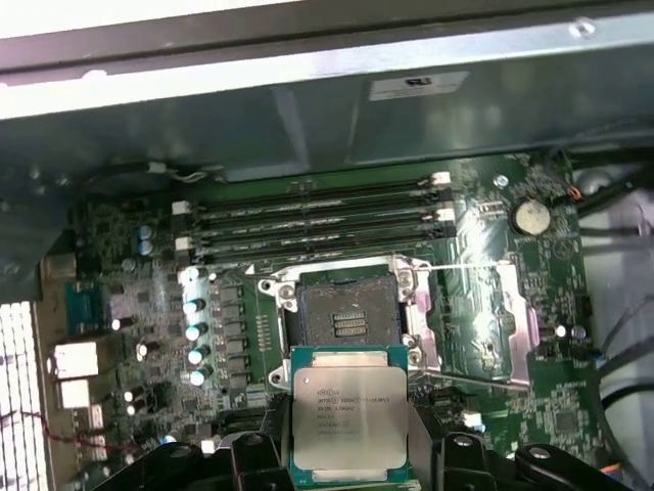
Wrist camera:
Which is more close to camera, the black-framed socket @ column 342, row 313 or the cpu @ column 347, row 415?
cpu
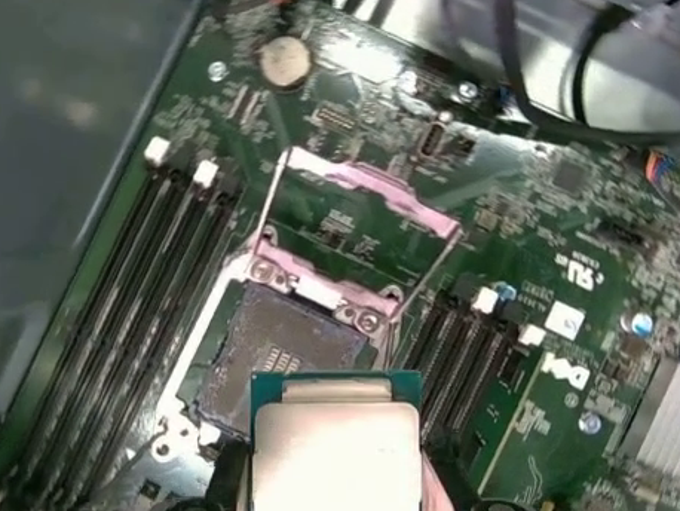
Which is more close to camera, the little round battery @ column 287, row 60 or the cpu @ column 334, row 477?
cpu
